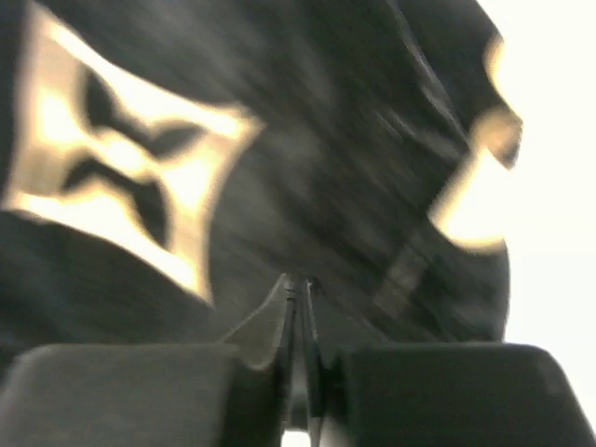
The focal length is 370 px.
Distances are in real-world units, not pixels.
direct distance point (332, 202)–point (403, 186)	5.1cm
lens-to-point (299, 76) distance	26.5cm
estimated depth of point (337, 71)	25.8cm
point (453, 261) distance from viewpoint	24.4cm
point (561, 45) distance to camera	22.1cm
